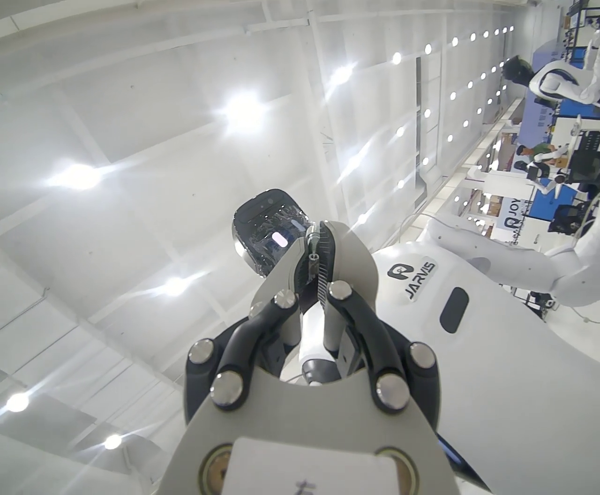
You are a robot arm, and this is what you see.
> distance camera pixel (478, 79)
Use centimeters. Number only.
520.0
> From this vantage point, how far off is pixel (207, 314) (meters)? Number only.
3.769
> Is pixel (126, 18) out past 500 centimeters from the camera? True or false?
False
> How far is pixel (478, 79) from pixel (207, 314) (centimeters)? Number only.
782.4
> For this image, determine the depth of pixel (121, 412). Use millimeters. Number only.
3251
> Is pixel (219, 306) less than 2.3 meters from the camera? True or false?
False
